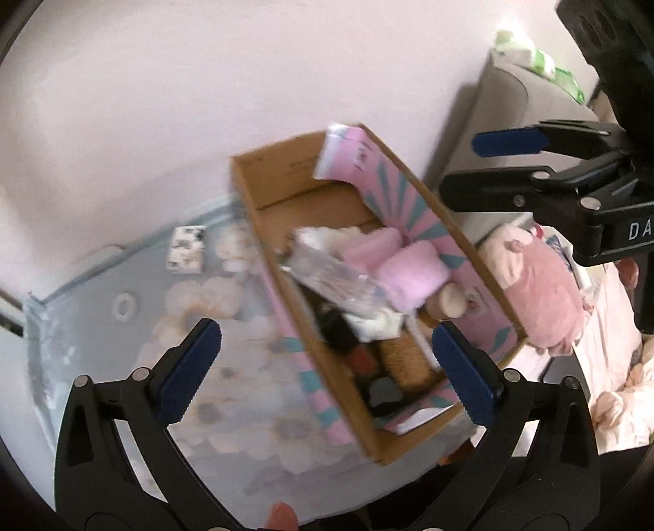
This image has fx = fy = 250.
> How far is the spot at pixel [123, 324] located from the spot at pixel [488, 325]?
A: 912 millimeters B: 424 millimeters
B
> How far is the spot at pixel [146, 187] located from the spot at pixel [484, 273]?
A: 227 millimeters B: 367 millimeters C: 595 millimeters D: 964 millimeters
B
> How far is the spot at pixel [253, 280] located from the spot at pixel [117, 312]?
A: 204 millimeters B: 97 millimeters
A
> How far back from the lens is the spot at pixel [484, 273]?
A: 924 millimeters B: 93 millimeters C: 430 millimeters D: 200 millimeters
D
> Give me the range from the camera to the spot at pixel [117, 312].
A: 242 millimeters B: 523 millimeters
A
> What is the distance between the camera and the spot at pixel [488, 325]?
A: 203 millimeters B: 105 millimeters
A
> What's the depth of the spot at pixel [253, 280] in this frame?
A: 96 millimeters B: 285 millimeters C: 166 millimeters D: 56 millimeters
B
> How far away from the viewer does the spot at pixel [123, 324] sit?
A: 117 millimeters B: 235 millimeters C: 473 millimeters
B
